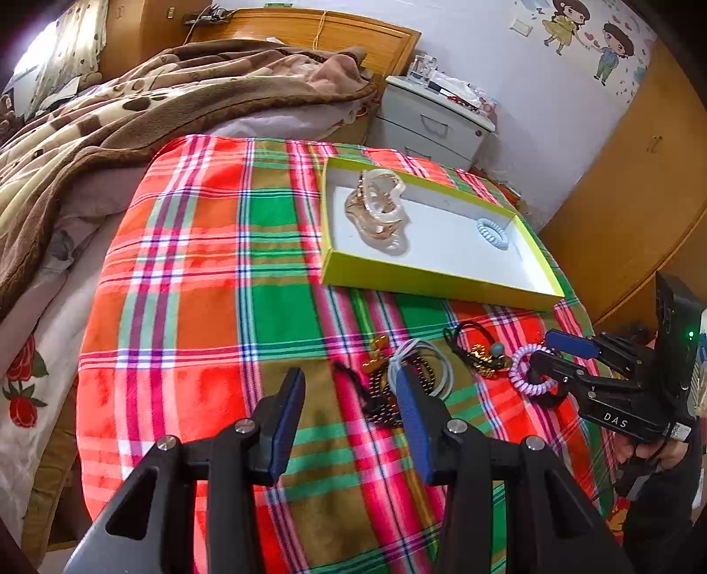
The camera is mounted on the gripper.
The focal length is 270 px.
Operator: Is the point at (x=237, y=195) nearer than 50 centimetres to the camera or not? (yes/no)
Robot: yes
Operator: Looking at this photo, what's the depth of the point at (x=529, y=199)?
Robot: about 114.7 centimetres
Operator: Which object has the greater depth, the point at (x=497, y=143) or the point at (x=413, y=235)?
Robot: the point at (x=497, y=143)
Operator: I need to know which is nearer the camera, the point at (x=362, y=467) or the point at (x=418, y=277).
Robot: the point at (x=362, y=467)
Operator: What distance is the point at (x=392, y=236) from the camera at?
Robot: about 25.0 centimetres
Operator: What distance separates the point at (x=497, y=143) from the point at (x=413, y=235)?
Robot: about 109.1 centimetres
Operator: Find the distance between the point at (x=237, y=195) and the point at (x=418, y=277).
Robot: about 18.2 centimetres
